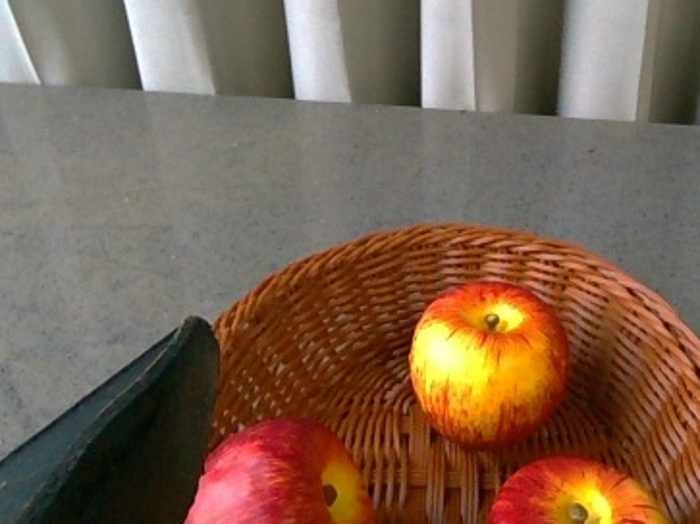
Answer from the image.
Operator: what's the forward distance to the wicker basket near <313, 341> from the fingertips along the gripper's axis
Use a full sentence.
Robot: The approach-axis offset between the TCP and the wicker basket near <313, 341> is 0.227 meters.
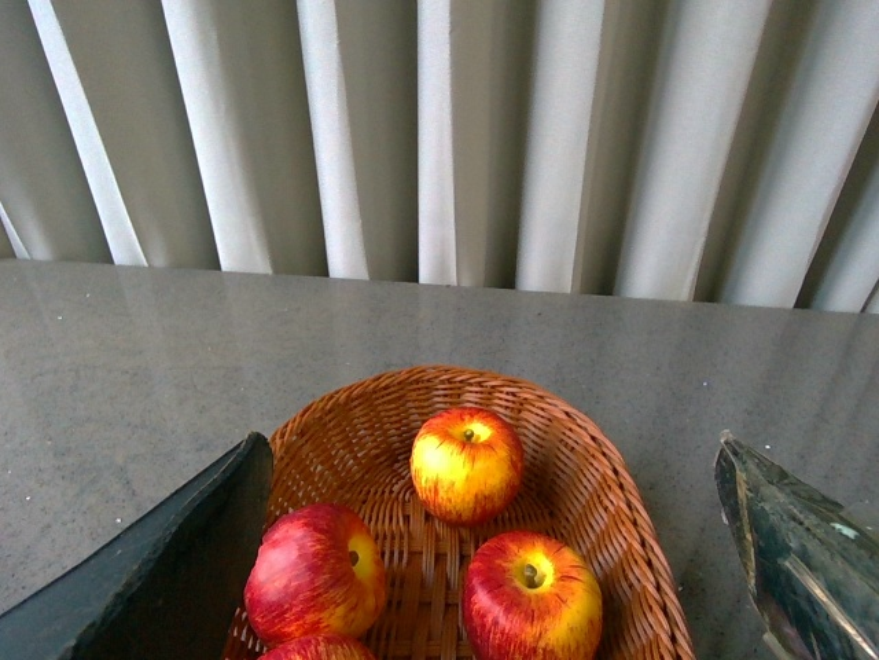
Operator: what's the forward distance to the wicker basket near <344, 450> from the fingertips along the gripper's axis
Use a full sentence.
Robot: The approach-axis offset between the TCP and the wicker basket near <344, 450> is 0.229 meters.
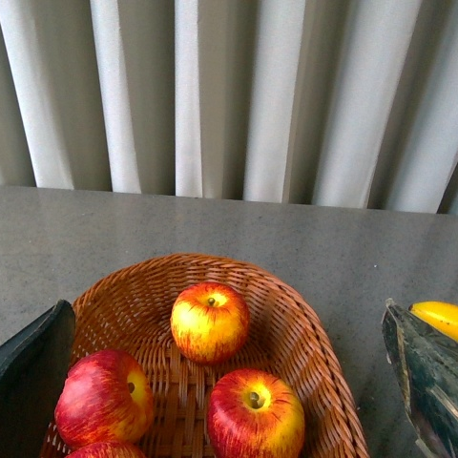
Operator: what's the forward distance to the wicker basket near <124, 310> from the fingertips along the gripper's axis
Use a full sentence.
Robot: The approach-axis offset between the TCP and the wicker basket near <124, 310> is 0.229 meters.
